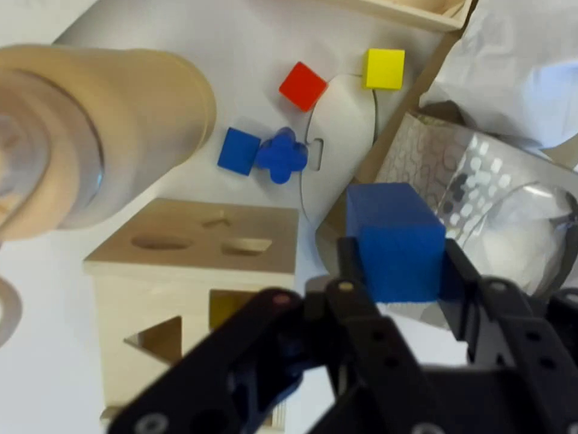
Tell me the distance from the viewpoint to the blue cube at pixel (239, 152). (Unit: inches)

About 15.5 inches

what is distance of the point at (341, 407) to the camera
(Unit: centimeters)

About 8.6 centimeters

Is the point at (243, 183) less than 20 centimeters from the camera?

No

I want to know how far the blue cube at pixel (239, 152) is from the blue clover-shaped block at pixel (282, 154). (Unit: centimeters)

About 4.4 centimeters

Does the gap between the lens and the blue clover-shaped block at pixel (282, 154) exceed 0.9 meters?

No

